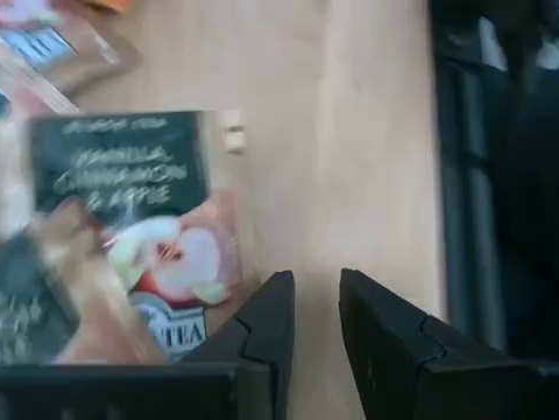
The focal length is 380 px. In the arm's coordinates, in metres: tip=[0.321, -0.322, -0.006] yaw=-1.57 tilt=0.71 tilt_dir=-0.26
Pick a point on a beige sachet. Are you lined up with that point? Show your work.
Beige sachet: at (153, 222)
Going straight down, the gripper lands at: (313, 279)
Error right in the image ≈ -0.044 m
Error up in the image ≈ 0.010 m
Image right, in the arm's axes = (cos(yaw), sin(yaw)) = (cos(-1.57), sin(-1.57)) = (0.001, -1.000)
Image up, in the arm's axes = (-sin(yaw), cos(yaw)) = (1.000, 0.001)
Move = error right × image right + error up × image up = -0.044 × (0.001, -1.000) + 0.010 × (1.000, 0.001) = (0.010, 0.044) m
Goal = tip + move = (0.321, -0.322) + (0.010, 0.044) = (0.331, -0.278) m
Length of the move = √(0.010² + 0.044²) = 0.045 m
Lined up (within 0.02 m)? 0.045 ≥ 0.02, so no
